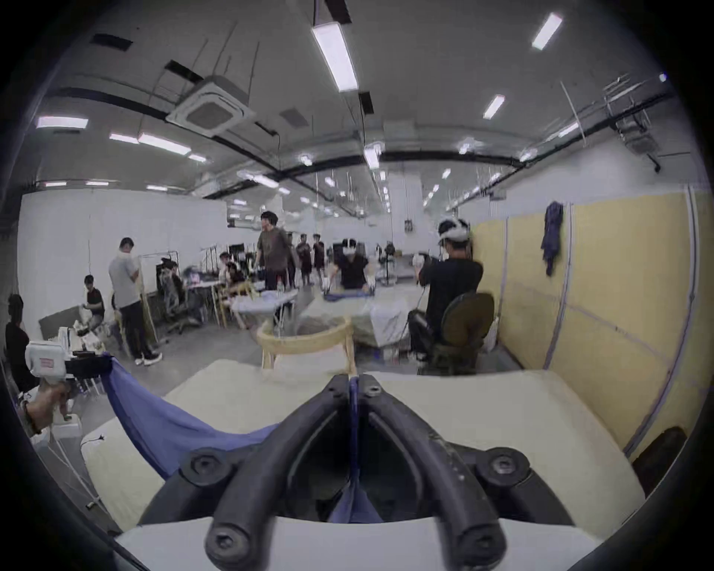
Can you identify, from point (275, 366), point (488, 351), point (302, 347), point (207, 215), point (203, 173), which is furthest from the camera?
point (203, 173)

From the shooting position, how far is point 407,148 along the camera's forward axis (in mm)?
5525

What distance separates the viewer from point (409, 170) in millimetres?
5800

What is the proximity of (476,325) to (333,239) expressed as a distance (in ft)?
22.95

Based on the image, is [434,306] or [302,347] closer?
[302,347]

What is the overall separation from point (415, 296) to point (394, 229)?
4.23 meters

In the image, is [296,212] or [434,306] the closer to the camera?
[434,306]

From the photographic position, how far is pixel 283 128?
5.32 m

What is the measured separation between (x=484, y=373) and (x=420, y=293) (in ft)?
4.02

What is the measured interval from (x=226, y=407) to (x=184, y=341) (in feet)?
8.93

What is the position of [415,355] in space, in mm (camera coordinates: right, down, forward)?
(562, 670, 1908)

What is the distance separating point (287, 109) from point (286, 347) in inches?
254.13

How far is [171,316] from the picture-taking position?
8.881 feet

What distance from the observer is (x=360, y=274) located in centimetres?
322.1

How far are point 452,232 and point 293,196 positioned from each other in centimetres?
761.4

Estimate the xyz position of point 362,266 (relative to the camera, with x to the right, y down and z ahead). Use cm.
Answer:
(7.5, -30.0, 322.5)

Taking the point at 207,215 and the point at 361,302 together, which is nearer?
the point at 361,302

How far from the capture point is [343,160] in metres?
5.54

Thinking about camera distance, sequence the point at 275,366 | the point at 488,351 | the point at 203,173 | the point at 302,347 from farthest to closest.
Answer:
the point at 203,173 → the point at 488,351 → the point at 275,366 → the point at 302,347

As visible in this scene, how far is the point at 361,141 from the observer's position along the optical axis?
202.73 inches

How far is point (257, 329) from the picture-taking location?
2995 millimetres

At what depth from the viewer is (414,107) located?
4.64 m

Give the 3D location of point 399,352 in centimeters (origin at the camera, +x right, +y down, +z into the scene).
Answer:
(42.0, 65.7, 199.5)
